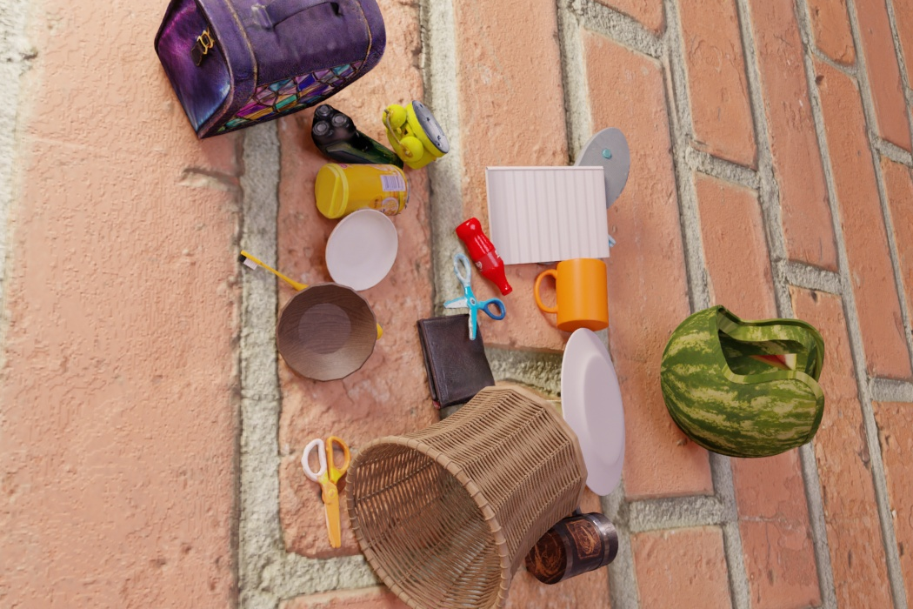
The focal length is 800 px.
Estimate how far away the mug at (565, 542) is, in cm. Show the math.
Edges: (531, 574), (613, 524)
True size parallel to the image plane ≈ 13.2 cm
Size in pixels = √((613 - 531)² + (574 - 524)²) = 96 px
Depth = focal length · true size / size in pixels = 800 · 13.2 / 96 = 110.0 cm
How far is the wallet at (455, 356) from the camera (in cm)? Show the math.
Edges: (446, 315), (464, 403)
True size parallel to the image plane ≈ 12.0 cm
Size in pixels = √((464 - 446)² + (403 - 315)²) = 90 px
Depth = focal length · true size / size in pixels = 800 · 12.0 / 90 = 106.7 cm
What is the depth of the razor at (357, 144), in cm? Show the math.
Edges: (321, 104), (400, 167)
True size parallel to the image plane ≈ 13.0 cm
Size in pixels = √((400 - 321)² + (167 - 104)²) = 101 px
Depth = focal length · true size / size in pixels = 800 · 13.0 / 101 = 103.0 cm
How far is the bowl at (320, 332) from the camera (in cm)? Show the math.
Edges: (275, 332), (377, 332)
True size parallel to the image plane ≈ 11.9 cm
Size in pixels = 377 - 275 = 102 px
Depth = focal length · true size / size in pixels = 800 · 11.9 / 102 = 93.3 cm
